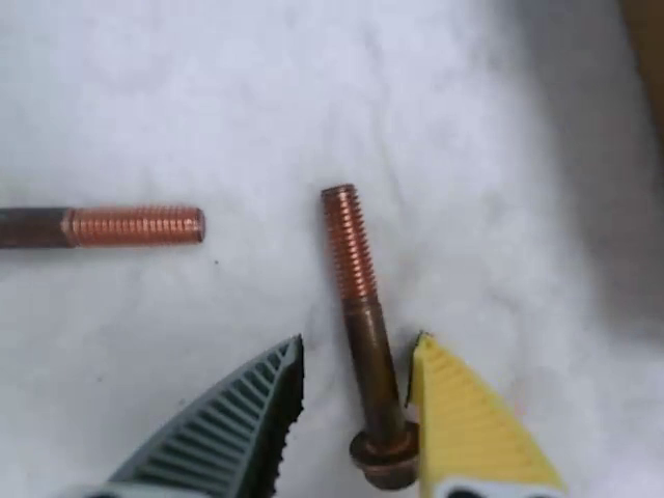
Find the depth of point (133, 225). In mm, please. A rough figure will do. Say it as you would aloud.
one hundred twenty-four millimetres
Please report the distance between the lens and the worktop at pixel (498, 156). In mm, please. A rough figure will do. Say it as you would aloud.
one hundred twenty-nine millimetres
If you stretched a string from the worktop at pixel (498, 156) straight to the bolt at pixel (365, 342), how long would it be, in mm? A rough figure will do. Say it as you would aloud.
sixty-three millimetres
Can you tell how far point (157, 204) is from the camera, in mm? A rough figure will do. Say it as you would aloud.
one hundred twenty-nine millimetres
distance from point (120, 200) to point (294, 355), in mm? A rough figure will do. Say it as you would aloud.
sixty-three millimetres
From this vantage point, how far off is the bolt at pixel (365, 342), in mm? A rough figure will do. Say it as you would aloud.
one hundred twenty-nine millimetres
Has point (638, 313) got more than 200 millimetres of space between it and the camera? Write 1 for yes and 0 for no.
0
